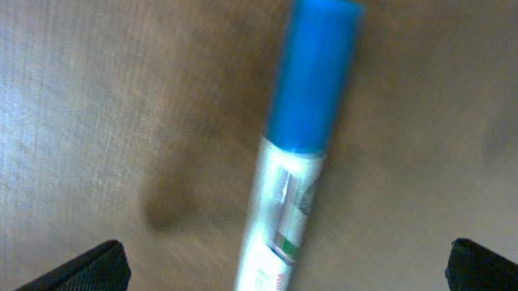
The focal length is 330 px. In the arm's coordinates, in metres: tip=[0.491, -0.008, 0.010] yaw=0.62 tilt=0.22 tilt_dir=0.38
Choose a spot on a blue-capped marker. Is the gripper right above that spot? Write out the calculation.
Blue-capped marker: at (326, 17)
Spot straight below the gripper: (284, 242)
Error right in the picture ≈ 0.010 m
Error up in the picture ≈ 0.064 m
Picture right, in the arm's axes = (cos(yaw), sin(yaw)) = (cos(0.62), sin(0.62)) = (0.814, 0.581)
Picture up, in the arm's axes = (-sin(yaw), cos(yaw)) = (-0.581, 0.814)
Move = error right × picture right + error up × picture up = 0.010 × (0.814, 0.581) + 0.064 × (-0.581, 0.814) = (-0.029, 0.058) m
New position = tip + move = (0.491, -0.008) + (-0.029, 0.058) = (0.462, 0.050) m
Distance to move = √((-0.029)² + 0.058²) = 0.065 m
Lined up (within 0.02 m)? 0.065 ≥ 0.02, so no
